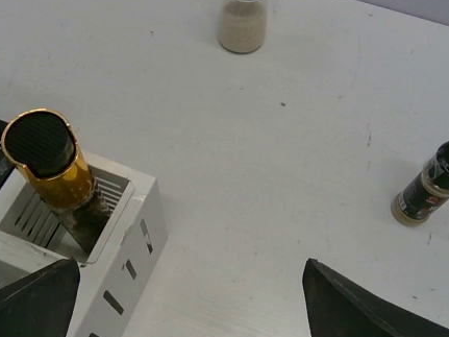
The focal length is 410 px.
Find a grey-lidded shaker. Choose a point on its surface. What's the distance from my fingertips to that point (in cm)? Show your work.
Where the fingertips would meet: at (189, 270), depth ≈ 14.9 cm
Grey-lidded shaker: at (243, 16), depth ≈ 49.0 cm
Ahead = object depth - fingertip depth = 49.0 - 14.9 = 34.1 cm
Right of the fingertips ≈ 5.0 cm
Down from the fingertips ≈ -26.9 cm
Distance = √(ahead² + right² + down²) = √(34.1² + 5.0² + (-26.9)²) = 43.7 cm
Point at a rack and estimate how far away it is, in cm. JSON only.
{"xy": [118, 256], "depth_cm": 29.8}
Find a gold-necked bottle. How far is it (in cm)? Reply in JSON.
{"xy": [48, 163], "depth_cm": 24.8}
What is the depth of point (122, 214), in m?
0.305
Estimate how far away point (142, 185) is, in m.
0.315
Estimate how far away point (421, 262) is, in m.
0.425
